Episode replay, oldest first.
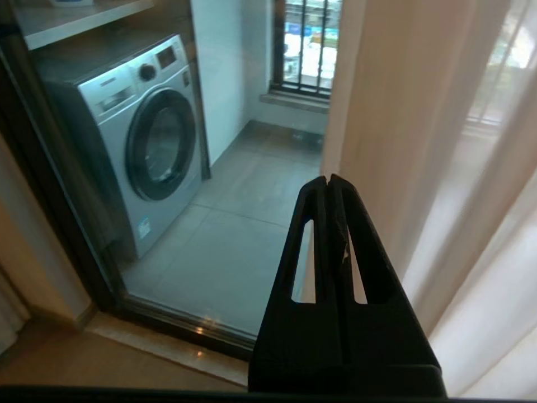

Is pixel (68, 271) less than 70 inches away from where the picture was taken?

yes

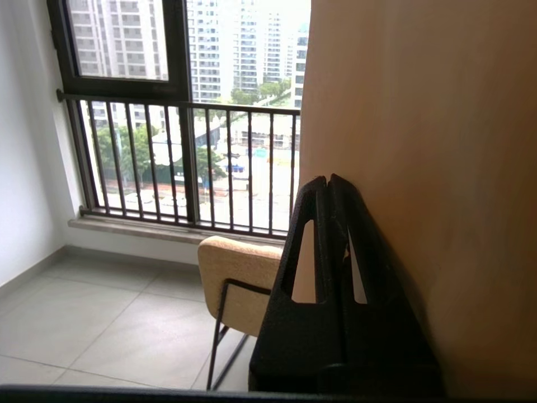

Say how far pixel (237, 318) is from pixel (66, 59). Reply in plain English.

71.9 inches

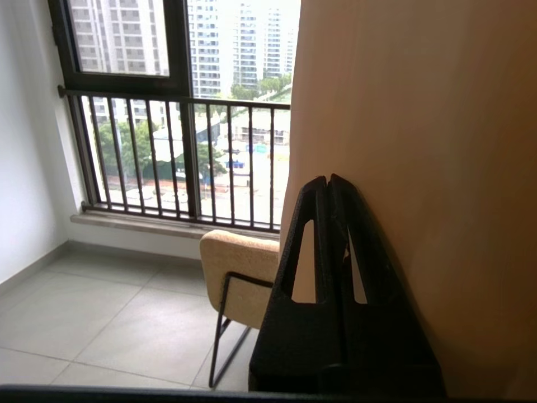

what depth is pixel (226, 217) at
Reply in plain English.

I'd say 92.5 inches.

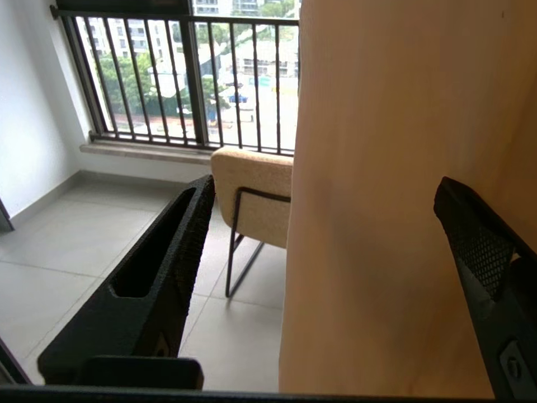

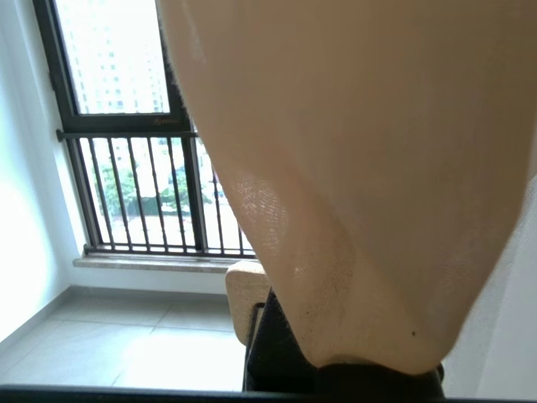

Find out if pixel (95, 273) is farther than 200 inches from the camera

no

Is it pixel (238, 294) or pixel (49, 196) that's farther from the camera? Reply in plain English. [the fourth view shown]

Pixel (49, 196) is further.

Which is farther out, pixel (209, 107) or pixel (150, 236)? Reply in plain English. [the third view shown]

I'd go with pixel (150, 236).

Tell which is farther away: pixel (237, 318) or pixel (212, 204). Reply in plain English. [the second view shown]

Pixel (212, 204) is the more distant one.

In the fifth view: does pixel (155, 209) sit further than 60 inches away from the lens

yes

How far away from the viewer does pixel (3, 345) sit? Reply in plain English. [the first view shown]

Pixel (3, 345) sits about 51.5 inches away.

